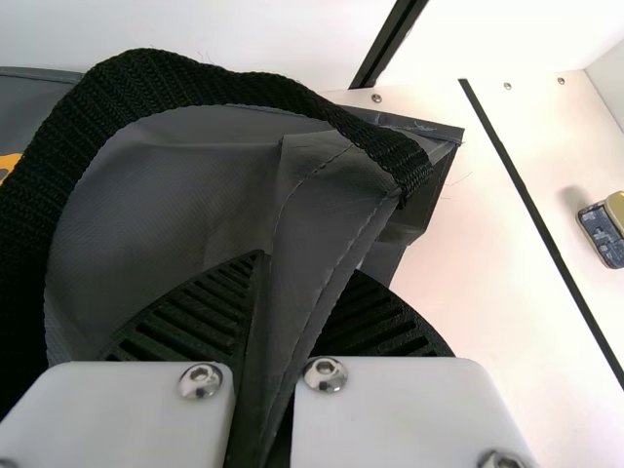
* **pixel x=328, y=65 camera depth (millimeters):** 447
* **depth reading for pixel x=49, y=70 (millimeters):** 322
* **pixel x=539, y=281 range from camera (millimeters):** 487
* **deeper of pixel x=105, y=30 and pixel x=604, y=219:** pixel x=604, y=219
* **distance camera to pixel x=547, y=417 (millimeters):** 420
* **lens-to-pixel x=428, y=32 distance (millimeters):** 451
* **distance between pixel x=428, y=32 and pixel x=539, y=281 (millimeters):** 341
